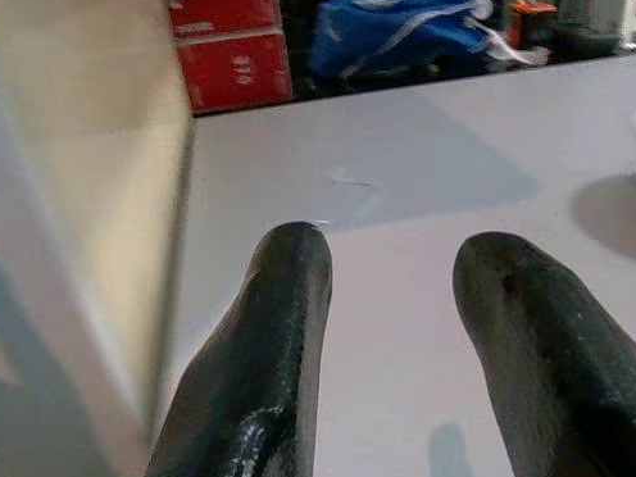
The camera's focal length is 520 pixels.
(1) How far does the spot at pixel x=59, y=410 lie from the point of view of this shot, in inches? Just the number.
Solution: 9.9
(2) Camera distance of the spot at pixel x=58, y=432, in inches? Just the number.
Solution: 10.2
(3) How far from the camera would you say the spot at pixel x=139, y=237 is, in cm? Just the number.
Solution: 35.0
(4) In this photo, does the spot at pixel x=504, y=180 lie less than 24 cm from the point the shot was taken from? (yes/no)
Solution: no
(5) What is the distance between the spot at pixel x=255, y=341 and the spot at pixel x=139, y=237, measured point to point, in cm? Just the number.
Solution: 30.6
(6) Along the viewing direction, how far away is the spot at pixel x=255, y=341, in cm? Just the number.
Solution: 6.5
